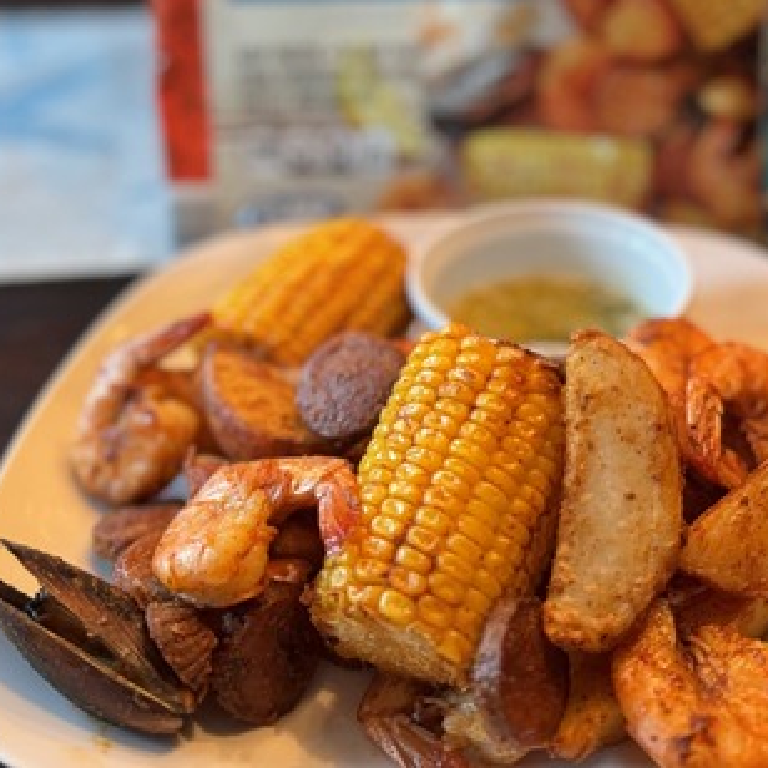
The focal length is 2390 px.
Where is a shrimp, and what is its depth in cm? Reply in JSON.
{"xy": [250, 524], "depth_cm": 49.8}
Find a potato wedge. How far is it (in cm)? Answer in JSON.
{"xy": [612, 497], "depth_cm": 49.3}
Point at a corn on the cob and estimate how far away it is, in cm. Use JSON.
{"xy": [447, 507], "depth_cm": 49.2}
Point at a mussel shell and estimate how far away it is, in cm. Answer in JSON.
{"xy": [73, 664], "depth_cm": 49.3}
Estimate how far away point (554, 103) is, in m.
0.743
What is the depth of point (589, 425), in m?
0.498
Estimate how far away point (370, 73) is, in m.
0.739
